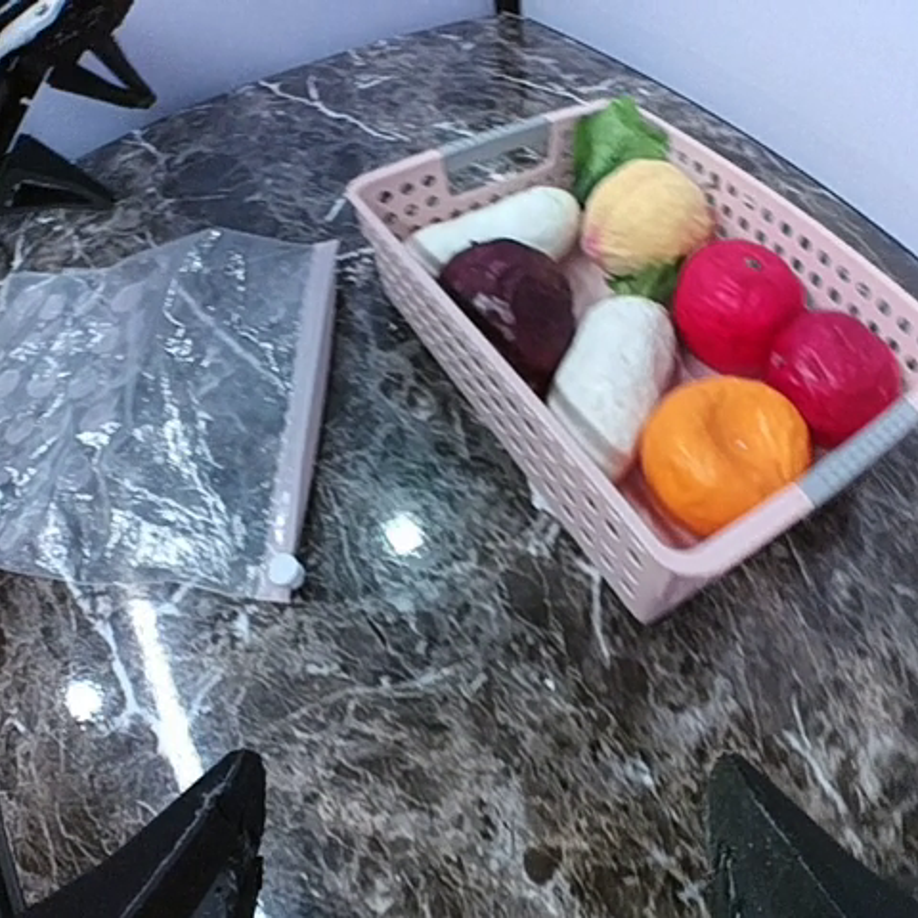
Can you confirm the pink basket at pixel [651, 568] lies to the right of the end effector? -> Yes.
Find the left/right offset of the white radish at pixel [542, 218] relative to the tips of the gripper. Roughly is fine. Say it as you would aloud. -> Right three centimetres.
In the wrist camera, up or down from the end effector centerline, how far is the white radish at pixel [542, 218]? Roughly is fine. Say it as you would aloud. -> Up six centimetres.
